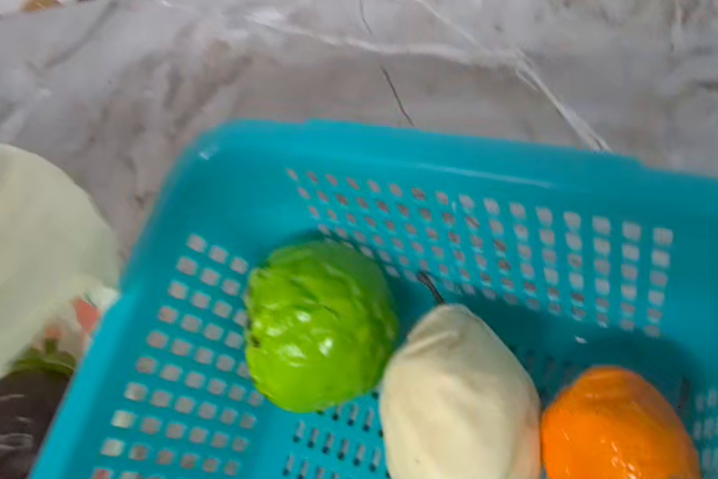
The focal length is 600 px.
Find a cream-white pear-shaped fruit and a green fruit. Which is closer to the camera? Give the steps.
Cream-white pear-shaped fruit: at (458, 404), depth ≈ 23.0 cm
Green fruit: at (320, 337), depth ≈ 26.2 cm
Comparison: 23.0 < 26.2
Closer to the camera: cream-white pear-shaped fruit
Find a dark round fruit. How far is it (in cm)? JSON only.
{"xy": [8, 419], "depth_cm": 31.3}
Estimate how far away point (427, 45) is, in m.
0.395
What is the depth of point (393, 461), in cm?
24.0
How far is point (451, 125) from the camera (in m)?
0.363
